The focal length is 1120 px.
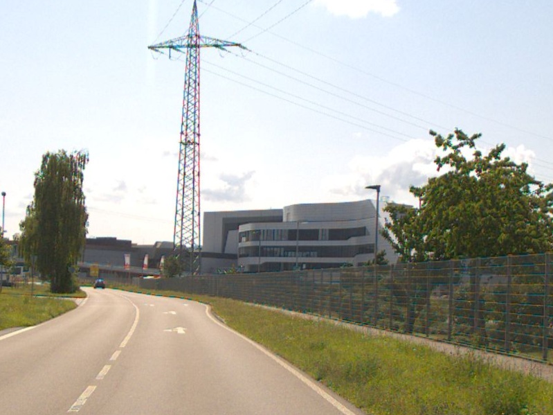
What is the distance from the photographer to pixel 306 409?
13707 millimetres

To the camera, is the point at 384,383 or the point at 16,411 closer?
the point at 16,411

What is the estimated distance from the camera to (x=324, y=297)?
5179cm

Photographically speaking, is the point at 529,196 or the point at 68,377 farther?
the point at 529,196

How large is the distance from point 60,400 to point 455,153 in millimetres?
20401

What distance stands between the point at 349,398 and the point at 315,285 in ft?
128

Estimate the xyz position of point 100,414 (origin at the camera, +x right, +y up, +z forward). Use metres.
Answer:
(-2.05, -2.30, 12.81)

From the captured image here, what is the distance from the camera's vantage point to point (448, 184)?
33.2 meters

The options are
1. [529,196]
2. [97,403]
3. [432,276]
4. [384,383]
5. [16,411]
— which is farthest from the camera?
[529,196]

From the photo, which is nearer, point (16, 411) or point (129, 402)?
point (16, 411)

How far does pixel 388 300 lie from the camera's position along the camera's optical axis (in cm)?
3821

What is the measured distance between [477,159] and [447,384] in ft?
75.5

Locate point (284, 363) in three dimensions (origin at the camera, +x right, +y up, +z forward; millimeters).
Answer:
(159, -2859, 21388)

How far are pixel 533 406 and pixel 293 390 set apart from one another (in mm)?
4467

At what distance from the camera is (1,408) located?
1347 centimetres

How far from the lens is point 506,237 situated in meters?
30.7

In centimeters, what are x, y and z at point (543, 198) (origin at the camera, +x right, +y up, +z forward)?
(761, 22, 3239)

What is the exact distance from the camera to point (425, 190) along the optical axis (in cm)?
3915

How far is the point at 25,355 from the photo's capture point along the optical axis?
2342 cm

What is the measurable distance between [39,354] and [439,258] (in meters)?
16.6

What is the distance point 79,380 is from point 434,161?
19010mm

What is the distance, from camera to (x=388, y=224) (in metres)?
38.5

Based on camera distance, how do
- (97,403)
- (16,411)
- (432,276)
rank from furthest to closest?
1. (432,276)
2. (97,403)
3. (16,411)
